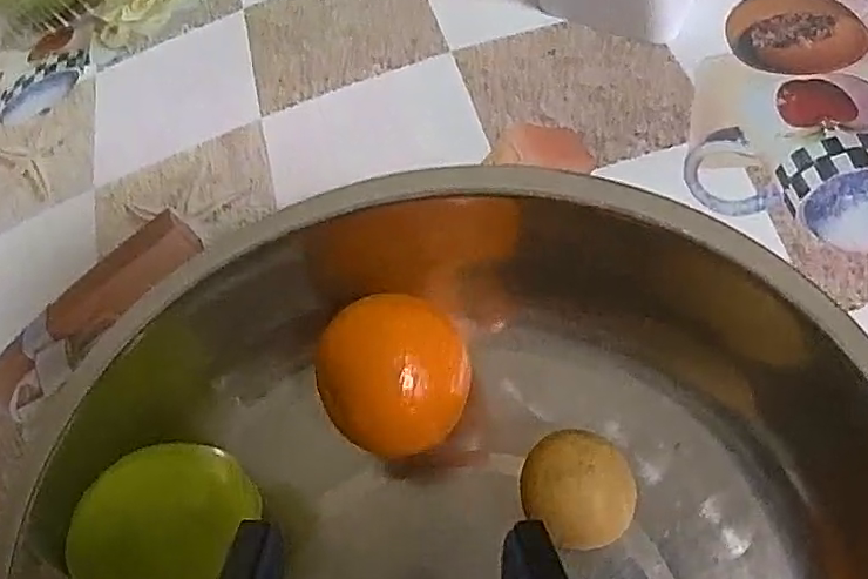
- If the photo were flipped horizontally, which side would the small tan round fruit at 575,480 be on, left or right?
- left
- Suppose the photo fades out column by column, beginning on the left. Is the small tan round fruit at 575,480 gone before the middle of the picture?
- no
